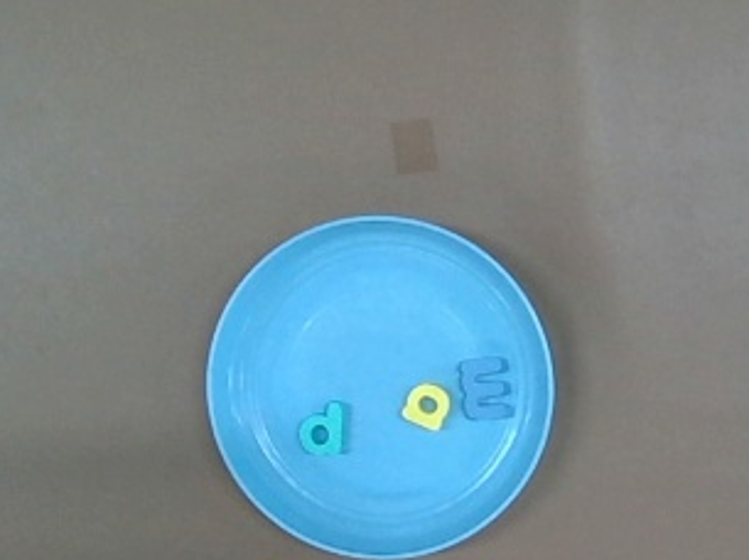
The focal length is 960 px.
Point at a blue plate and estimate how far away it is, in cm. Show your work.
Position in the image: (381, 364)
Edges: (257, 265), (502, 510)
Span in pixels = √((502 - 257)² + (510 - 265)²) = 346 px
True span ≈ 19.8 cm
Distance from the camera = focal length × true span / span in pixels = 960 × 19.8 / 346 = 54.9 cm
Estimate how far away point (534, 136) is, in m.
0.55
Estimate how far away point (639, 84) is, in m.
0.55
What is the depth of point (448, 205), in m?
0.56
